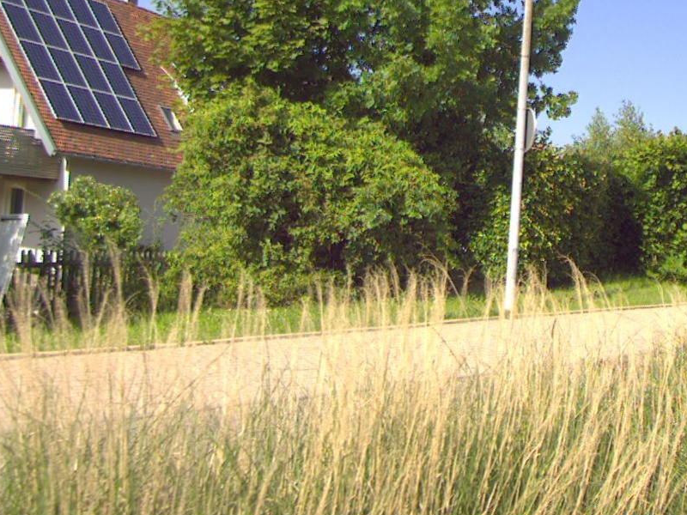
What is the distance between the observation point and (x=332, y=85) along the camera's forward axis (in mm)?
13229

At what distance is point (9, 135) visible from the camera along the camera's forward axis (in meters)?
25.2

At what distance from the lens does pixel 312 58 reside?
1475cm

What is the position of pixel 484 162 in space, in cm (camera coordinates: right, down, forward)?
(239, -153, 1404)

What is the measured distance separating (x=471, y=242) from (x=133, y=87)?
19410 millimetres

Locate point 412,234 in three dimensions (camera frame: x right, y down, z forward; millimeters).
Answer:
(1056, -333, 12662)

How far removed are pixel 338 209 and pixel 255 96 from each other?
2.09m

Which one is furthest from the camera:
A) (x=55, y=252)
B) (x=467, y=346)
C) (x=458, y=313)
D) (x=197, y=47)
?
(x=197, y=47)

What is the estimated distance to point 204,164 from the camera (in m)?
12.8

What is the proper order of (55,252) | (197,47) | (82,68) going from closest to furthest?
(55,252)
(197,47)
(82,68)

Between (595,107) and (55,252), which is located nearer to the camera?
(55,252)

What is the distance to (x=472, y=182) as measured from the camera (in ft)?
47.0

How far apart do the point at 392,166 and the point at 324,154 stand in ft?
3.33

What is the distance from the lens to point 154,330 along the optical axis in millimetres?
9000

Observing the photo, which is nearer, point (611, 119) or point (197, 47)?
point (197, 47)

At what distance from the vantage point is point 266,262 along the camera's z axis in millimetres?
12021

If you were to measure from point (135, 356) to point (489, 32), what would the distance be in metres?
8.92

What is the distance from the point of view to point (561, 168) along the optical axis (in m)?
14.5

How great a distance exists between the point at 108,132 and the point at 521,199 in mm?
17452

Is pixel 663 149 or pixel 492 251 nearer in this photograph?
pixel 492 251

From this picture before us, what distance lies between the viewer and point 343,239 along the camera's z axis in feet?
40.2

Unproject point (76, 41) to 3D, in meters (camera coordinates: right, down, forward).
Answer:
(-9.05, -7.10, 29.13)

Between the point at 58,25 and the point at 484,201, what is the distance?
66.8ft
